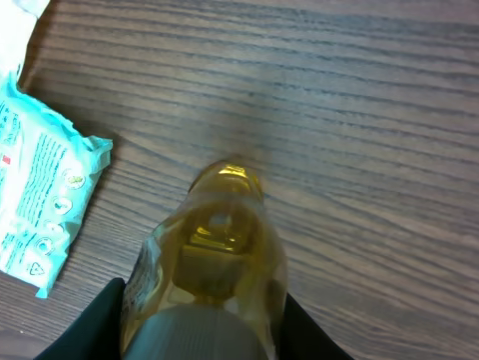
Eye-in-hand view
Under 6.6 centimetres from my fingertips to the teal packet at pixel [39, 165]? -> No
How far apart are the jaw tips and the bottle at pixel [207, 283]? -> 2.0 centimetres
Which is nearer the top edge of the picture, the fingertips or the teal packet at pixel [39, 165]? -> The teal packet at pixel [39, 165]
